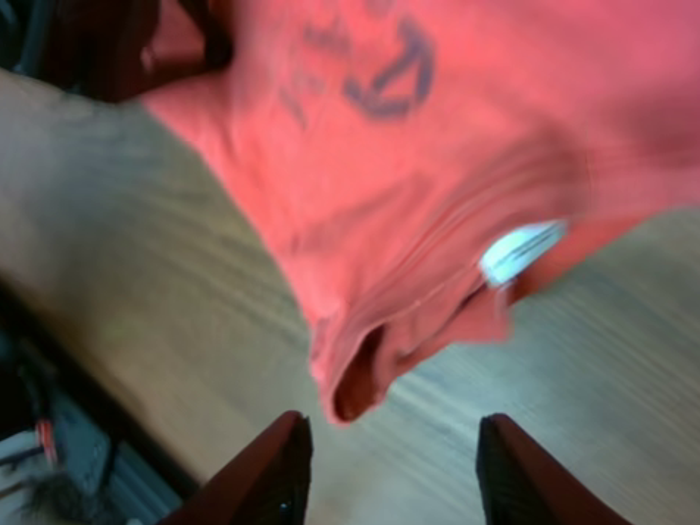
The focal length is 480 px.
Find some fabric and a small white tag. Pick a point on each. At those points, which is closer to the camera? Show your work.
Fabric: pixel (412, 125), depth ≈ 20.7 cm
Small white tag: pixel (509, 256), depth ≈ 18.0 cm
Depths: 18.0 < 20.7
Closer: small white tag
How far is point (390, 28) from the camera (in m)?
0.203
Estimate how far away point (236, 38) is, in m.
0.233
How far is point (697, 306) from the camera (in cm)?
18.5
